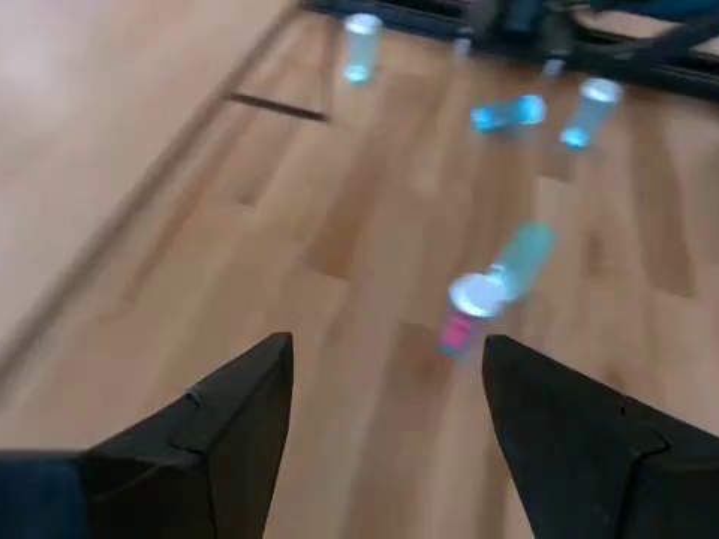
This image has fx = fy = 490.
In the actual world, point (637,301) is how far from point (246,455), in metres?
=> 0.372 metres
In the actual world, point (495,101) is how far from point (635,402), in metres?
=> 0.489 metres
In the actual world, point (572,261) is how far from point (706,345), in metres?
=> 0.107 metres
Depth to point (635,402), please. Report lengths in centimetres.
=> 7.5 centimetres
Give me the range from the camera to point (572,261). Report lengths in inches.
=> 15.2 inches
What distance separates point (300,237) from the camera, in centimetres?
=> 37.3 centimetres
